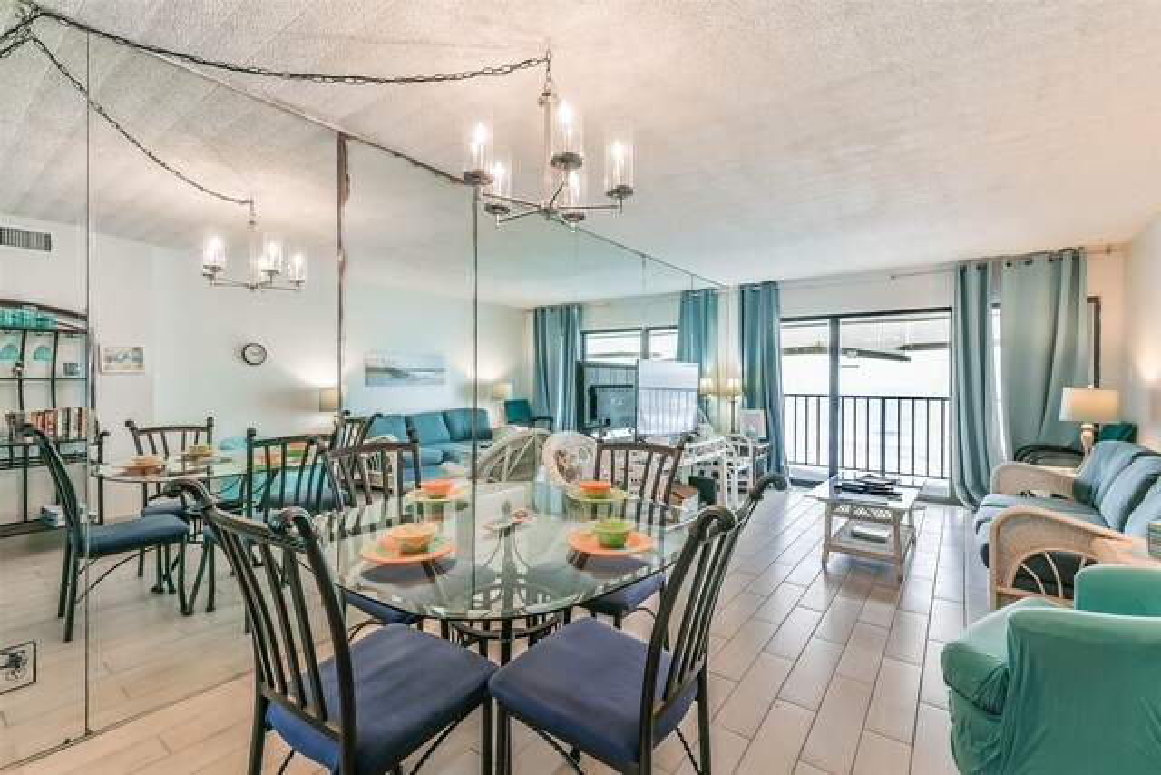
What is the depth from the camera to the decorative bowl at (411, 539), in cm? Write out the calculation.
Edge pixels: (386, 537), (436, 534)
True size across the line of sight ~ 15.3 cm
Apparent size = sqrt((436 - 386)**2 + (537 - 534)**2) = 50 px
Focal length ~ 500 px
Depth = focal length * true size / apparent size = 500 * 15.3 / 50 = 153.0 cm
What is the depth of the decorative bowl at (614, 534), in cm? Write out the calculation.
Edge pixels: (591, 529), (632, 529)
True size across the line of sight ~ 13.3 cm
Apparent size = 632 - 591 = 41 px
Depth = focal length * true size / apparent size = 500 * 13.3 / 41 = 162.2 cm
